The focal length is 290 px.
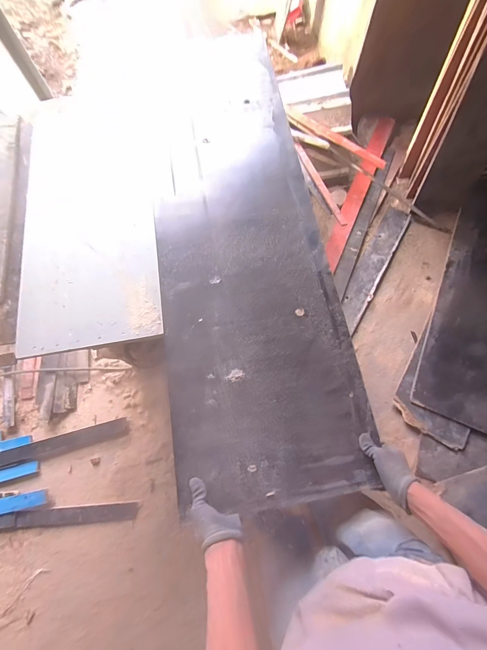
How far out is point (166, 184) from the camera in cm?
84.1

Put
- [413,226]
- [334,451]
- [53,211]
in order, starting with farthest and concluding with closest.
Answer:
[413,226] > [53,211] > [334,451]

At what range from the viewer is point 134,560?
4.381 feet

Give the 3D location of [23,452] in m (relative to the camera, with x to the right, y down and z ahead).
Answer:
(-1.083, 0.624, 1.417)

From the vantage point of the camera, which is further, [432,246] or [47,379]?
[432,246]

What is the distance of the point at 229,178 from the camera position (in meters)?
0.84

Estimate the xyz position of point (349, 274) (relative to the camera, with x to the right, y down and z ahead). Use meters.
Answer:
(0.599, -0.285, 1.623)

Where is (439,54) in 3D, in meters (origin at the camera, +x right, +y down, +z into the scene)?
(0.951, -1.312, 1.398)

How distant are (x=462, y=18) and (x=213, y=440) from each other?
76.25 inches

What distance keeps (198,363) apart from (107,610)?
1.43 m

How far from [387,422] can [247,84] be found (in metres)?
1.56

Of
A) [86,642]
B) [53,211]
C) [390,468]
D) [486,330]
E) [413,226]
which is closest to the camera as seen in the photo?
[390,468]

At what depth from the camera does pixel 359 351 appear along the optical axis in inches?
61.72

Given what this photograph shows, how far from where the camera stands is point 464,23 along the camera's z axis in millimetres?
1221

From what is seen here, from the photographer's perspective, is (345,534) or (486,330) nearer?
(345,534)

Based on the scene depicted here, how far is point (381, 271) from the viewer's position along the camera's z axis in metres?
1.65

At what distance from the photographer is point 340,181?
176.9 cm

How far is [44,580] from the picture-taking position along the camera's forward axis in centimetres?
130.8

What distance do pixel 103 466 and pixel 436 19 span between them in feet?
8.61

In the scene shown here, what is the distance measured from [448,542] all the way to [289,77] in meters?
2.10

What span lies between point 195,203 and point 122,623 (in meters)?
1.77

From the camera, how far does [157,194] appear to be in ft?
2.73
